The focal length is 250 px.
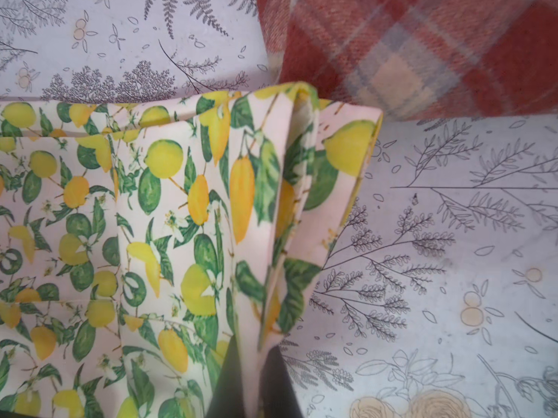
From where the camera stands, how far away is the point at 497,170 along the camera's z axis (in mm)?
173

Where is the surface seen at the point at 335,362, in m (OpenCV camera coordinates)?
(0.036, 0.095, 0.174)

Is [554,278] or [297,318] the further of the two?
[554,278]

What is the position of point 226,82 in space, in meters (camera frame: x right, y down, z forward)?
(-0.039, -0.087, 0.182)

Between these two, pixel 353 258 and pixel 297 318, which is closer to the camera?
pixel 297 318

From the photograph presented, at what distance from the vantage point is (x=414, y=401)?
171 mm

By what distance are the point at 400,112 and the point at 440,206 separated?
0.066 metres

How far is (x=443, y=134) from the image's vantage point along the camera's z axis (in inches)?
6.88

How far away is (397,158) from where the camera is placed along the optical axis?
17.6 centimetres

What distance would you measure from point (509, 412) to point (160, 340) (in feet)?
0.711

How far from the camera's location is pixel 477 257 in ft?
0.565

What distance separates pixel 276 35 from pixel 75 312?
230mm

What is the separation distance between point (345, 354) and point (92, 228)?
19.5 centimetres

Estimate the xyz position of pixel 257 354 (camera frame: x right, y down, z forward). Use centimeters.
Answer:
(-0.7, 4.1, 7.7)

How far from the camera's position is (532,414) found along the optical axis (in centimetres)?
16.8

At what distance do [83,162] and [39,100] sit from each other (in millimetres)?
78

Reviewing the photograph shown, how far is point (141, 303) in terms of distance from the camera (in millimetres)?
160

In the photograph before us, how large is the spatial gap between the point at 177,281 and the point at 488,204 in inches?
7.70

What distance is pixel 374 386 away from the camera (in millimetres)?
173

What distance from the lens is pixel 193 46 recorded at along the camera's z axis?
0.605ft

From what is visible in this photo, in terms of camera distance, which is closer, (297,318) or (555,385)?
(297,318)
